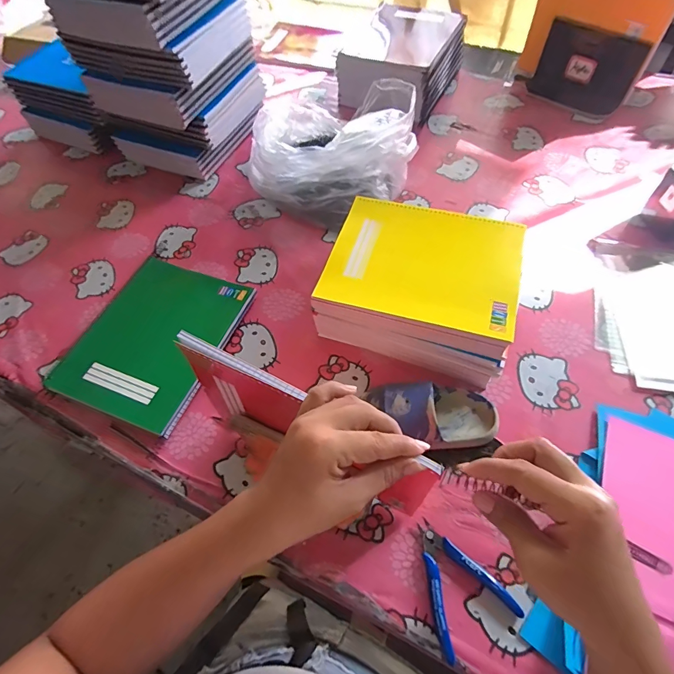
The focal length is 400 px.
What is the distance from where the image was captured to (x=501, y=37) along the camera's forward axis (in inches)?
58.49

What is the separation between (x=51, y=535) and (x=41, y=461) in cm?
25.4

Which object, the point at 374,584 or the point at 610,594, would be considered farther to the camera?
the point at 374,584

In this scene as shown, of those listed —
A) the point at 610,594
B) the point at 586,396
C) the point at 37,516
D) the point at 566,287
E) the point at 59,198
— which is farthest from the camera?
the point at 37,516

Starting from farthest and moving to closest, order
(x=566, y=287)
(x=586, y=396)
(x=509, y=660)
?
1. (x=566, y=287)
2. (x=586, y=396)
3. (x=509, y=660)

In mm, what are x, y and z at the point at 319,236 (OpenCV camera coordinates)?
(-31, -177, 704)

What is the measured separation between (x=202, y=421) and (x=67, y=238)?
0.473 meters

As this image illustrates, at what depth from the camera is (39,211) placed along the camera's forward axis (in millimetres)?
787

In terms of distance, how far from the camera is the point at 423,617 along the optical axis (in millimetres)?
404

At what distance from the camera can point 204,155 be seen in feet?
2.516

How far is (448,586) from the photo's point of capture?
0.422 m

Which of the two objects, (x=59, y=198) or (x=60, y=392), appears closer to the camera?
(x=60, y=392)

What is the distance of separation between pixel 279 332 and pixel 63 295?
1.227 ft

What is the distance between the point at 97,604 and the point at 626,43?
46.77 inches

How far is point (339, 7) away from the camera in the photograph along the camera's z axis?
69.46 inches

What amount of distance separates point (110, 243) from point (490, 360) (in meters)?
0.668

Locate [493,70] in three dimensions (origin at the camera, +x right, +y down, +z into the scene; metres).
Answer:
(0.383, -0.653, 0.976)

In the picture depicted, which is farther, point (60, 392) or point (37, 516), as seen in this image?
point (37, 516)

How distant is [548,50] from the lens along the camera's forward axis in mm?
877

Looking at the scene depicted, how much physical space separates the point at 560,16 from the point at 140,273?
98.1cm

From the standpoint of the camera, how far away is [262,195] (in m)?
0.754

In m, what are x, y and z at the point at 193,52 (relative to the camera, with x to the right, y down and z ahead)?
(-0.231, -0.457, 0.640)

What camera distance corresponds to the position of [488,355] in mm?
497
